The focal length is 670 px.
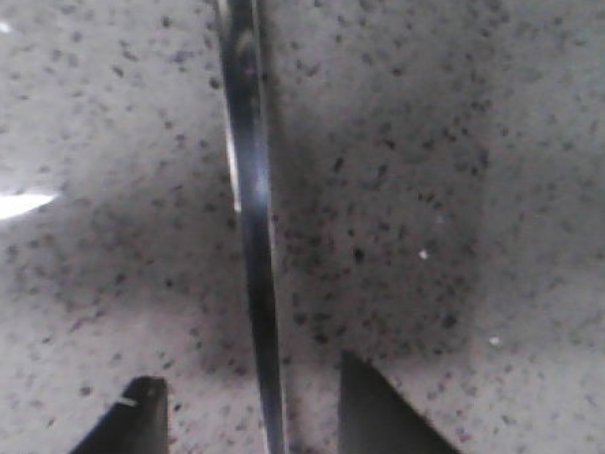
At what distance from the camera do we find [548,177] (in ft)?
0.503

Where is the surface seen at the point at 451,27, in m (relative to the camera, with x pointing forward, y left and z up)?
(0.141, -0.030, 0.040)

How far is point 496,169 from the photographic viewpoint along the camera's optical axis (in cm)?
15.0

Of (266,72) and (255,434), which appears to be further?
(255,434)

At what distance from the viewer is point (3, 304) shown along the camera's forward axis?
0.449 ft

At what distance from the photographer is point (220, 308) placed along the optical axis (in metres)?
0.146

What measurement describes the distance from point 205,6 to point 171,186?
0.118 ft

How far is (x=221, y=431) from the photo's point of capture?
0.505 ft

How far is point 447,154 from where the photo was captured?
14.7 centimetres

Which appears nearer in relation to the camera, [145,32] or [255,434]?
[145,32]

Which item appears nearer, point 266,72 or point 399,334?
point 266,72

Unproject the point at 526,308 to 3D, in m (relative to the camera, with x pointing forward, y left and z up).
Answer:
(0.161, -0.051, -0.019)

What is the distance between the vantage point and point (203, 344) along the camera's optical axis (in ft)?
0.485

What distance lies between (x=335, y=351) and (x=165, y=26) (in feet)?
0.260

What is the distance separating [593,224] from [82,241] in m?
0.113

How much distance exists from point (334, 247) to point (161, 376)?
0.158ft

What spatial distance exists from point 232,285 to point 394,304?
0.037m

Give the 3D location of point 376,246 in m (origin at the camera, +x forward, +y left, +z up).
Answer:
(0.150, -0.016, -0.004)

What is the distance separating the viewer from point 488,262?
6.13 inches

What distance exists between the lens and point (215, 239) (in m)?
0.142
